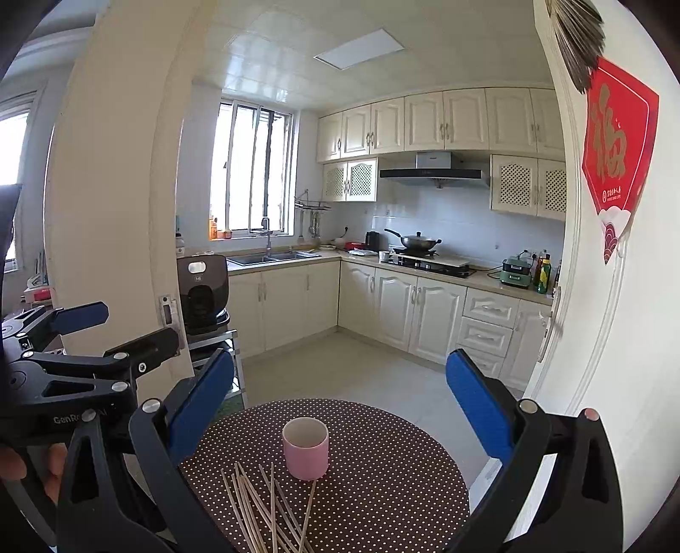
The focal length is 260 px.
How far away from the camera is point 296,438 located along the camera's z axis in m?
0.40

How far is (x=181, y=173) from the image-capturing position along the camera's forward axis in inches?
65.58

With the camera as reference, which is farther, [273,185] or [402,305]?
[273,185]

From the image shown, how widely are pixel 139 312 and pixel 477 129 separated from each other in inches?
83.99

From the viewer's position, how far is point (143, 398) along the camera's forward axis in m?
0.40

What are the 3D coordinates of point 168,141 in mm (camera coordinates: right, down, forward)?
(-328, -263, 378)

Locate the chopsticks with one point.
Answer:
[267,511]

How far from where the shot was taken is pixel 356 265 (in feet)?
7.57

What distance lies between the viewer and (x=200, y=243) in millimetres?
1920

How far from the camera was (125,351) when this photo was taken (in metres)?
0.09

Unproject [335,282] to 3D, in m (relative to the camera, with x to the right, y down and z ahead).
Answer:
(-0.027, 0.047, 2.420)

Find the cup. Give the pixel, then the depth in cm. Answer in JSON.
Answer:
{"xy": [306, 449], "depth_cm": 34.6}

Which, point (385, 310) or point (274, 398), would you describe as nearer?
point (274, 398)

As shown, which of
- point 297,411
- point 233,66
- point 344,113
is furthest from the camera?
point 344,113

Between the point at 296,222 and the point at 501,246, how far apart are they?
197.4 centimetres

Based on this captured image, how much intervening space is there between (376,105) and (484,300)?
191.5 cm

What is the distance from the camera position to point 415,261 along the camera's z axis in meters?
2.09

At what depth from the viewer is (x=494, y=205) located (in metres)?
1.64

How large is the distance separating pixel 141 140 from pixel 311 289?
6.338 ft
